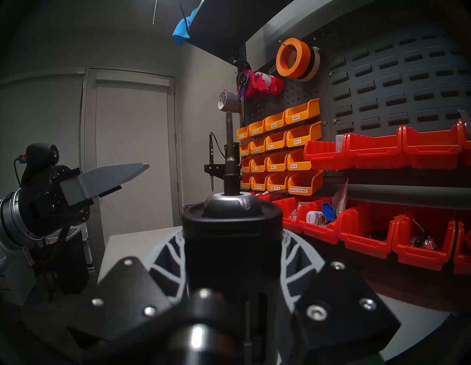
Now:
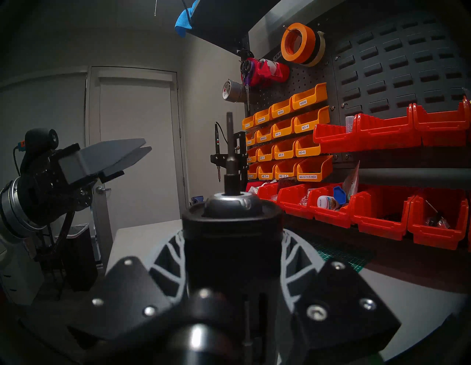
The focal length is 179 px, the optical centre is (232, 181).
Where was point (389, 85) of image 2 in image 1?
[382, 103]
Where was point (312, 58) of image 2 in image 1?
[306, 74]
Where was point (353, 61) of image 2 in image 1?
[346, 78]
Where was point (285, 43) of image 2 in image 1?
[280, 58]
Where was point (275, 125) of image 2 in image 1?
[269, 138]
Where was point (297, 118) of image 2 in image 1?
[289, 132]
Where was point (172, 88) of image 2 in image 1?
[169, 93]
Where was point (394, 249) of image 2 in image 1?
[381, 264]
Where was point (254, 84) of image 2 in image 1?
[249, 96]
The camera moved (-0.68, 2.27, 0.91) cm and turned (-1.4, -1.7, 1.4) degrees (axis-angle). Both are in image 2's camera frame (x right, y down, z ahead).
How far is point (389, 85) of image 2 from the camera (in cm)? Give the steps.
Same point in image 1: (382, 103)
Lens distortion: too large to triangulate
Estimated depth ≈ 36.2 cm
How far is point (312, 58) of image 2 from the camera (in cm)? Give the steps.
Same point in image 1: (306, 74)
Lens distortion: too large to triangulate
Estimated depth ≈ 49.1 cm
